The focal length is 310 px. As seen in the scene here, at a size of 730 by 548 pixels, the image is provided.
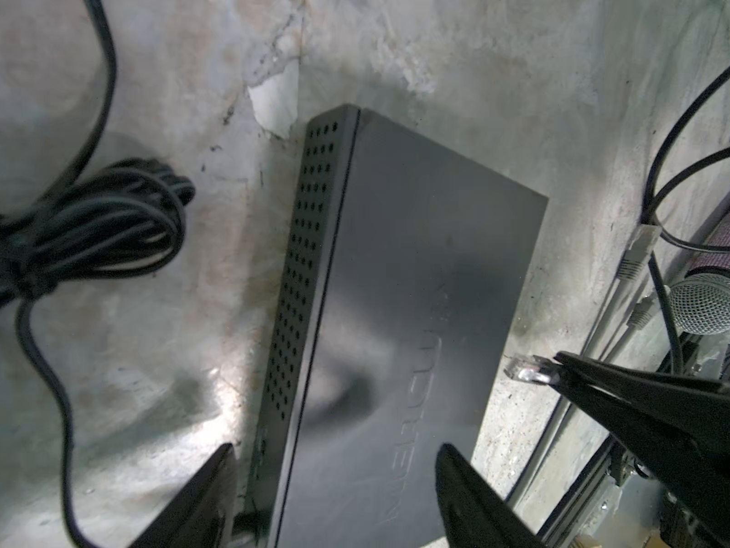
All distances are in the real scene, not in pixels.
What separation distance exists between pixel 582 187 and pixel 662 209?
142mm

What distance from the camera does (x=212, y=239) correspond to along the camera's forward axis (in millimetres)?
88

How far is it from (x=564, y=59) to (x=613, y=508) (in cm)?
52.8

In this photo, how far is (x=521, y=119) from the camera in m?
0.157

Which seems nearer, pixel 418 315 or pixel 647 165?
pixel 418 315

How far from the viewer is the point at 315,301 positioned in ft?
0.275

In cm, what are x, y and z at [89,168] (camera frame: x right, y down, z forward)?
(-6.7, -2.4, 6.8)

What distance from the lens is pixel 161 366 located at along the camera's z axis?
87 mm

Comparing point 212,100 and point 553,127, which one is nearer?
point 212,100

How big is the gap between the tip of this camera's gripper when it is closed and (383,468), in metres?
0.033

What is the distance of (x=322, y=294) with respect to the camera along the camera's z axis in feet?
0.278

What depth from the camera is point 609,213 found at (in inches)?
9.17

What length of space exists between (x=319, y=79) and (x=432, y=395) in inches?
4.44

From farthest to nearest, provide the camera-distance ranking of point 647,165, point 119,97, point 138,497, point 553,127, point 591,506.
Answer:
point 591,506 → point 647,165 → point 553,127 → point 138,497 → point 119,97

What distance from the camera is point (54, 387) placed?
7.2 cm

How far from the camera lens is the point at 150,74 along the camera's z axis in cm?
7.2

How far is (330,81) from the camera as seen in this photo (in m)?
0.099

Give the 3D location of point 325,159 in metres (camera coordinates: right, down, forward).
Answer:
(-0.011, -0.029, 0.084)

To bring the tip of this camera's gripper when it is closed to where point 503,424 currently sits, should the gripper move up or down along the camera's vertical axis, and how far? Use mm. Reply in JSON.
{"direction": "down", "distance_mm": 43}

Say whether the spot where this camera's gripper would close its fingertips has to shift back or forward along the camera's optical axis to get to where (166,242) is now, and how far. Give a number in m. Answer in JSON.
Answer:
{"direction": "back", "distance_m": 0.023}

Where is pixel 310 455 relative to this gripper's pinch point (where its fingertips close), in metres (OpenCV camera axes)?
(-0.007, 0.000, 0.002)

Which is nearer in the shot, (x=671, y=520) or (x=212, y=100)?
(x=212, y=100)

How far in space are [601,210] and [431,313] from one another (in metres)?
0.183

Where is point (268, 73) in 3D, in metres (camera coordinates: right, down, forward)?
(-0.028, -0.054, 0.088)

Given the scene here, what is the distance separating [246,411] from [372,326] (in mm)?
55

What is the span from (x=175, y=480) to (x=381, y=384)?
2.99 inches

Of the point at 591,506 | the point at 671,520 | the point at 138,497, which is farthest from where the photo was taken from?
the point at 671,520
